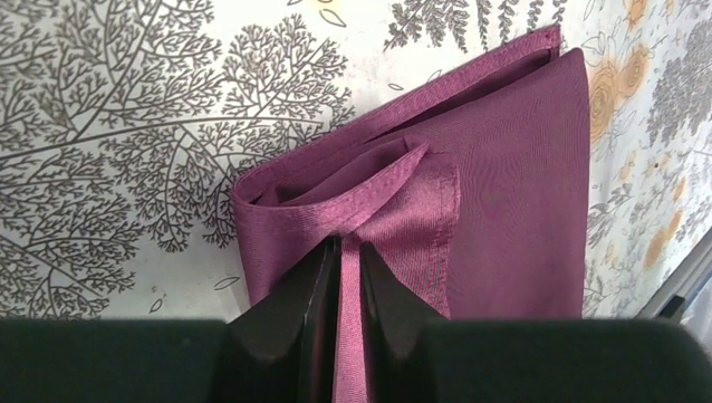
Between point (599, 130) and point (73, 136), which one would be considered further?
point (599, 130)

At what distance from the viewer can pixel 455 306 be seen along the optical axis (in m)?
0.21

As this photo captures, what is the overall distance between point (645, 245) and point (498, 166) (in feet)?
0.87

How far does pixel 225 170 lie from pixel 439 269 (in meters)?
0.10

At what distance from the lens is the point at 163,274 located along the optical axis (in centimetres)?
12.1

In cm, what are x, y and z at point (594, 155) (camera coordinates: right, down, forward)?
(13.6, -2.6, 27.2)

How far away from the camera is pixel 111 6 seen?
0.312ft

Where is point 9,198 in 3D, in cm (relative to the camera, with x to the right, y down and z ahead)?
(-6.9, -0.1, 9.4)

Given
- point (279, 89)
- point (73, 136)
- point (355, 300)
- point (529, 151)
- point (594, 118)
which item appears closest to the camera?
point (73, 136)

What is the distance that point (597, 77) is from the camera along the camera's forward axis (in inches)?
9.67

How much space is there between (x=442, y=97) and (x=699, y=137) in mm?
351

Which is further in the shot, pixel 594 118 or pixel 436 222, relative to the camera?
pixel 594 118

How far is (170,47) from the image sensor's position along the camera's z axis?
0.346ft

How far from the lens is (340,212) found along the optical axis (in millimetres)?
137

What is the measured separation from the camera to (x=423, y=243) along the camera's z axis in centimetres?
17.1

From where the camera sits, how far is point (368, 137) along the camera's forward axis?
0.495 ft

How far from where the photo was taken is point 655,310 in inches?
18.51

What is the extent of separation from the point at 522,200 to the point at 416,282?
75 millimetres

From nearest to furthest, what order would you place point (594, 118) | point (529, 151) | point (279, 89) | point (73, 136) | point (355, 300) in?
point (73, 136)
point (279, 89)
point (355, 300)
point (529, 151)
point (594, 118)

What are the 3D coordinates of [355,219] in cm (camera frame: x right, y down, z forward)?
(0.0, 0.5, 14.3)

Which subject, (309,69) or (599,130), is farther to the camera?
(599,130)

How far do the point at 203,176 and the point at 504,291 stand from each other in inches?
6.72
